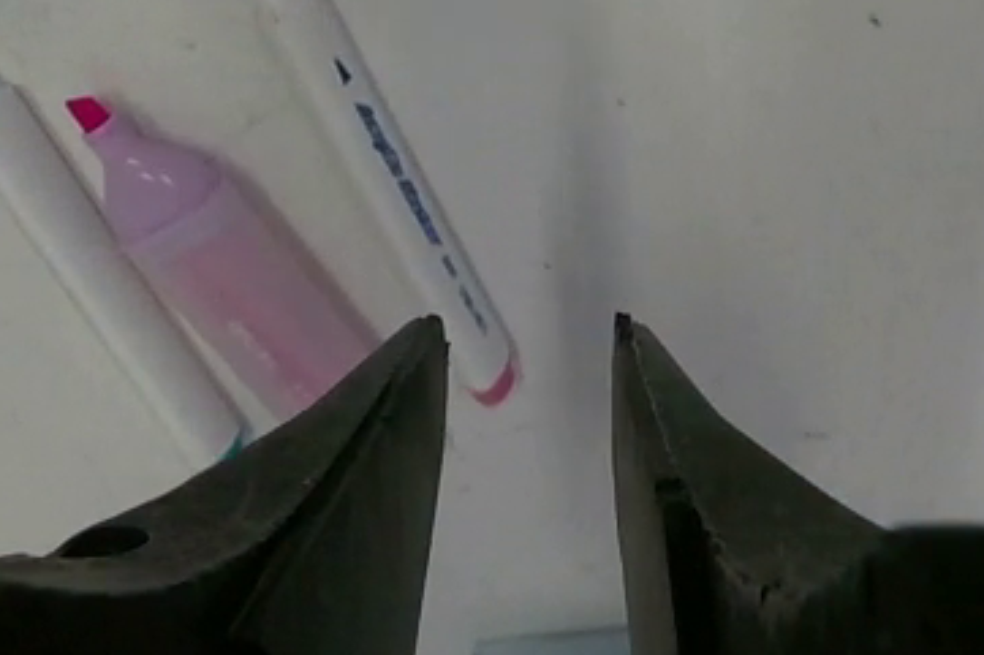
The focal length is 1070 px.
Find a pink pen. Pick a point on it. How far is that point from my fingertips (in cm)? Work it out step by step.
Where the fingertips would meet: pixel (523, 341), depth: about 14.9 cm
Pink pen: pixel (218, 256), depth: about 19.7 cm
Ahead = object depth - fingertip depth = 19.7 - 14.9 = 4.8 cm
Right of the fingertips: about -5.8 cm
Down from the fingertips: about -1.0 cm
Total distance = sqrt(ahead^2 + right^2 + down^2) = sqrt(4.8^2 + (-5.8)^2 + (-1.0)^2) = 7.6 cm
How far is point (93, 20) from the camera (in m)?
0.182
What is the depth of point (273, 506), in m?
0.083
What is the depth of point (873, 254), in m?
0.224
